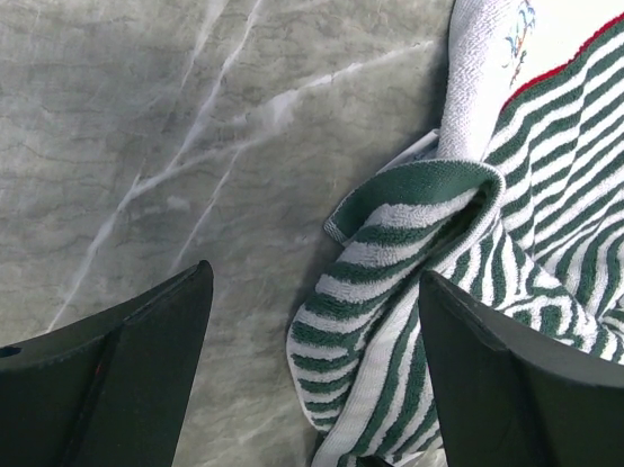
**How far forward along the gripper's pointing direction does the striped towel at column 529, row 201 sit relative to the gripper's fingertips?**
94 millimetres

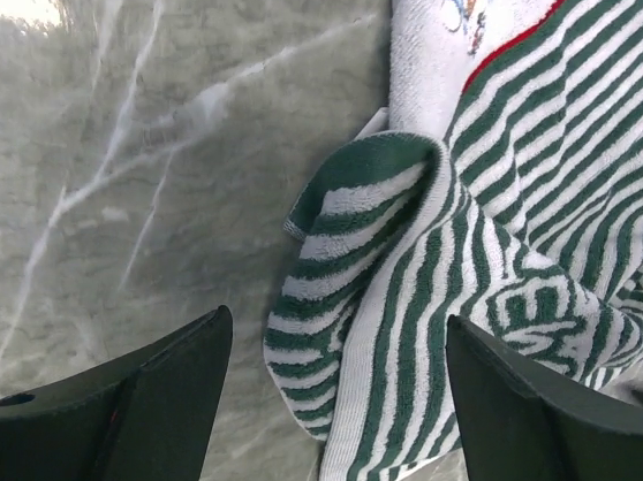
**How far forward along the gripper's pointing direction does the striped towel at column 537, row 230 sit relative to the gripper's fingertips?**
124 millimetres

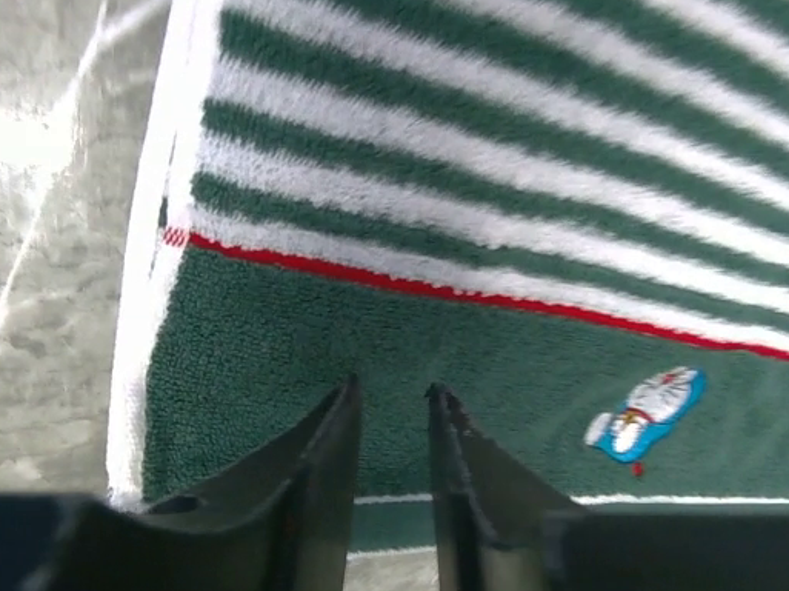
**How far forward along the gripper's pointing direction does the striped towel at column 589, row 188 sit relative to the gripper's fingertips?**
57 millimetres

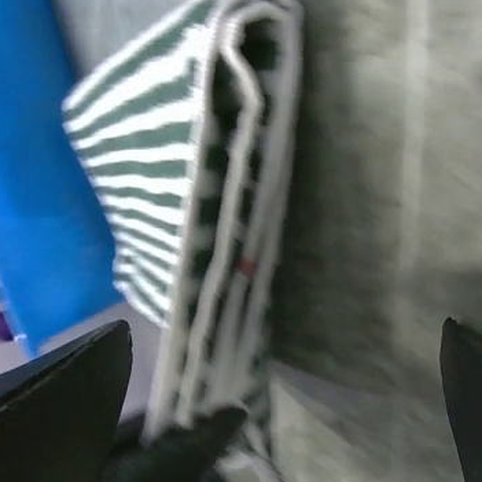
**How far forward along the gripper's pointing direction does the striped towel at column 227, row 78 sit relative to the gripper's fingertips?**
53 millimetres

